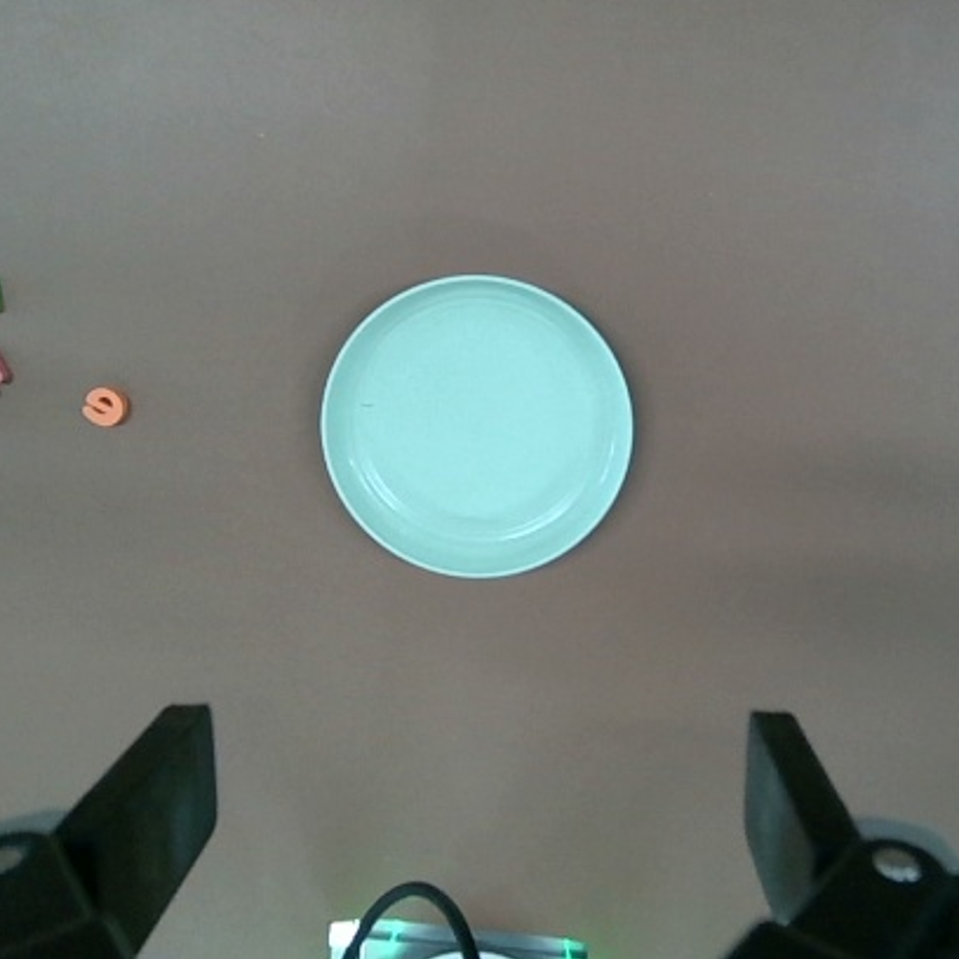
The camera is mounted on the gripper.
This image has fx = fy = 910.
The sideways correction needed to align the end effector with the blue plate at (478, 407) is 1.2 inches left.
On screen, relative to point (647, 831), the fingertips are higher.
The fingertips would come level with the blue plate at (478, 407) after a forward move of 17.3 inches.
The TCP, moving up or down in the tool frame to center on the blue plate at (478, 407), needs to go 0.2 inches up.
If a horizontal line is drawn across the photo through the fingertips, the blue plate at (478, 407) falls above it.
